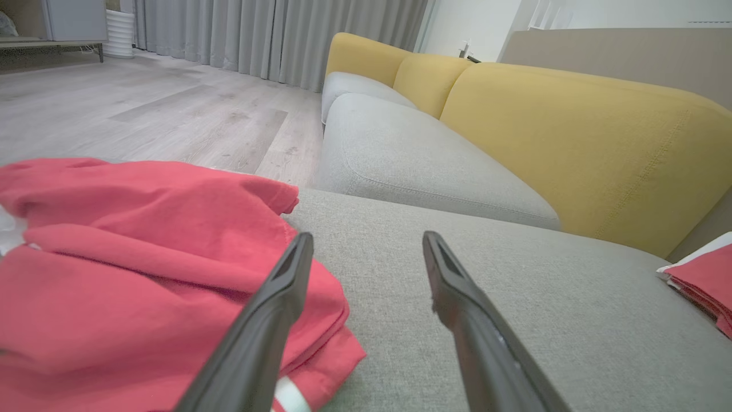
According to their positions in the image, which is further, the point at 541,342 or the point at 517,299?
the point at 517,299

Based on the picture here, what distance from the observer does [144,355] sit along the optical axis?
0.111 metres

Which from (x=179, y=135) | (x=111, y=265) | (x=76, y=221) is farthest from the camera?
(x=179, y=135)

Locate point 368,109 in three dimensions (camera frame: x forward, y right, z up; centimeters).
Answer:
(103.1, 0.7, 40.7)

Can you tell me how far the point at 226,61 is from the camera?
2983mm

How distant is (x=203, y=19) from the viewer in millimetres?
2763

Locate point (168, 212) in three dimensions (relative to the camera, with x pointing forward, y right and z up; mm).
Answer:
(156, -112, 4)

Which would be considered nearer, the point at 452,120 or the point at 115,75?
the point at 452,120

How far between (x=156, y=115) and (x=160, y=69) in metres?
1.274

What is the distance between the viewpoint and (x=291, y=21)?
9.510ft

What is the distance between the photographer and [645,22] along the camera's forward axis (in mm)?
1097

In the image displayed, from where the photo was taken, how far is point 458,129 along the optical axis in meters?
1.335

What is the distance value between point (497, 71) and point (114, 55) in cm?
293.2

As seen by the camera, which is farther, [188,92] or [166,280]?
[188,92]

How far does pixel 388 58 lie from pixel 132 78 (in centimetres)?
194.9

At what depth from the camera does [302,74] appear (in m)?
3.173

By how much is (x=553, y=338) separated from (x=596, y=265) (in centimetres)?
21.2

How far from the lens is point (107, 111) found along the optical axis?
1.281m

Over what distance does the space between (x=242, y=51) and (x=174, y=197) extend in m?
3.547

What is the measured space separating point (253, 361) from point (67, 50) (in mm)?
3331

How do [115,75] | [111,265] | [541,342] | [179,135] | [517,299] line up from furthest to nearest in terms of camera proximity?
[115,75], [179,135], [517,299], [541,342], [111,265]

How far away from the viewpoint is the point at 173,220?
15.6 cm

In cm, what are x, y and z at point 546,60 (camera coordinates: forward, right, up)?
(129.0, 84.9, 74.9)
